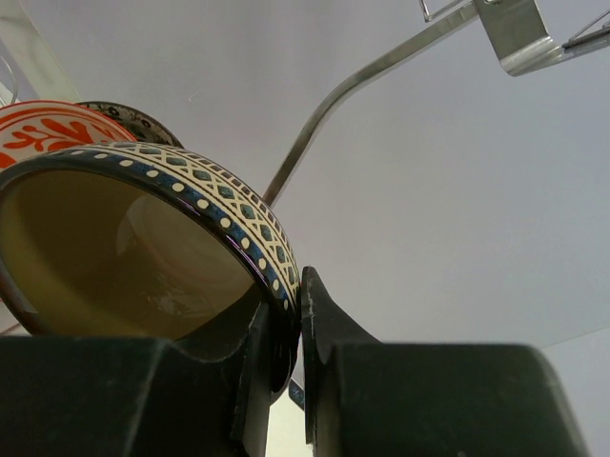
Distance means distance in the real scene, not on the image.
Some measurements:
How distant is the spot at pixel (x=175, y=184) from the spot at pixel (x=347, y=254)? A rough figure will do. Answer: Somewhere around 14 inches.
How distant is the spot at pixel (x=44, y=379) from the spot at pixel (x=584, y=207)? A rough figure will do. Answer: Somewhere around 20 inches.
How distant is the spot at pixel (x=396, y=219) from the spot at pixel (x=228, y=435)? A rough figure will do. Answer: Somewhere around 15 inches.
Pick the farther one: the spot at pixel (x=347, y=254) or the spot at pixel (x=44, y=379). Answer: The spot at pixel (x=347, y=254) is more distant.
